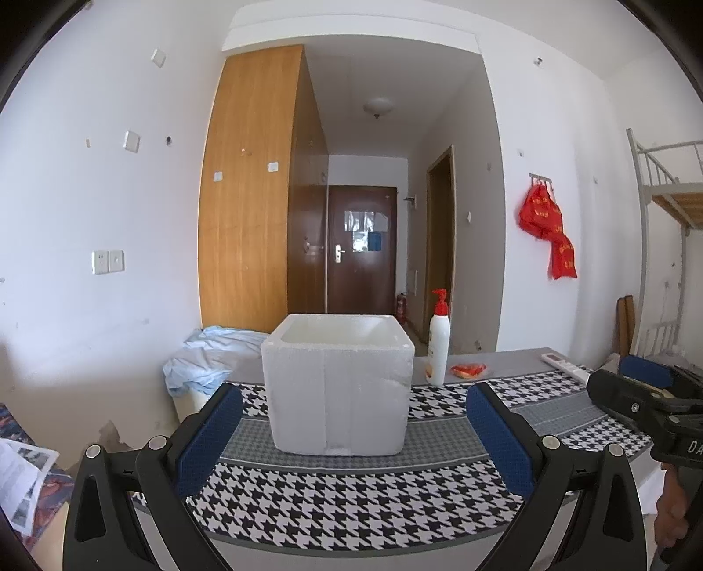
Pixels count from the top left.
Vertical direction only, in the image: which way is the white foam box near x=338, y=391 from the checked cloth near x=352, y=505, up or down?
up
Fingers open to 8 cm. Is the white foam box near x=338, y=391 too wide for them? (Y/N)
Y
